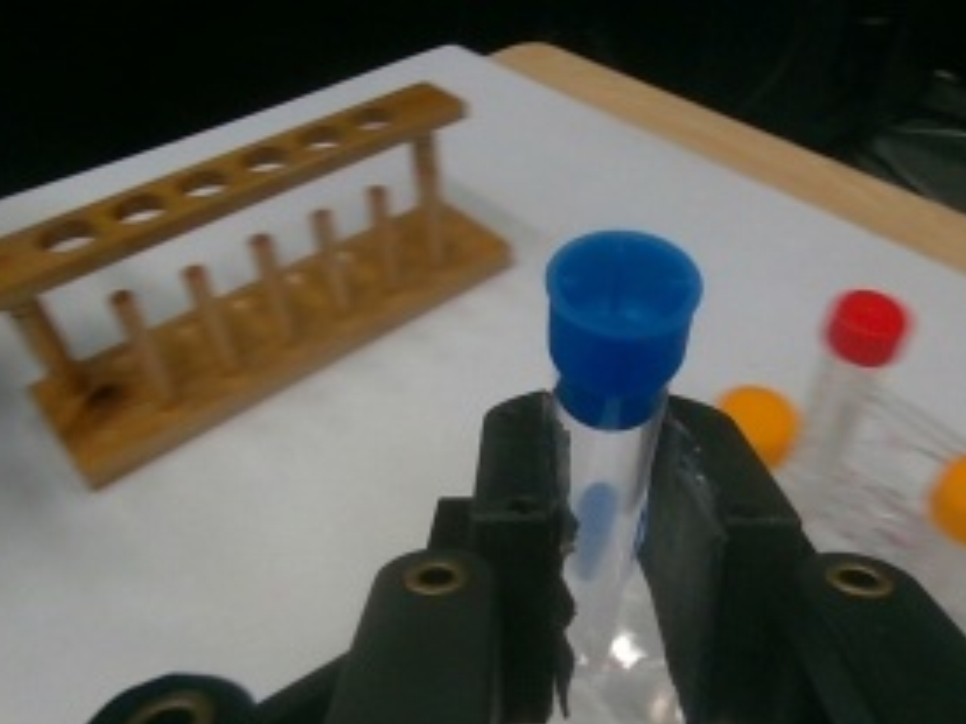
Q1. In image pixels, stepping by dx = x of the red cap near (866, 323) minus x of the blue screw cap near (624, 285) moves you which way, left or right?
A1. Right.

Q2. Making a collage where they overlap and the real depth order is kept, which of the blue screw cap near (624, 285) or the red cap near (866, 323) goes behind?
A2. The red cap.

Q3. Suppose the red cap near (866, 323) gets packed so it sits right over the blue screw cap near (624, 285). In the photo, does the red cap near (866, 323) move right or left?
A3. Left.

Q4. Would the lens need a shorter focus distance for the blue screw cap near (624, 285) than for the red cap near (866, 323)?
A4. Yes.

